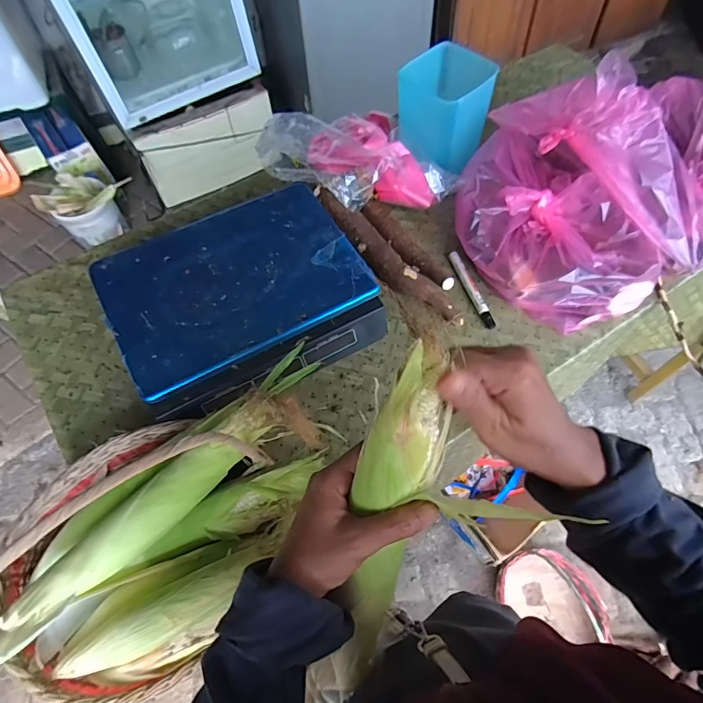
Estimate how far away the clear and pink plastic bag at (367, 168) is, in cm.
68.1
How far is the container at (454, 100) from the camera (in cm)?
69.5
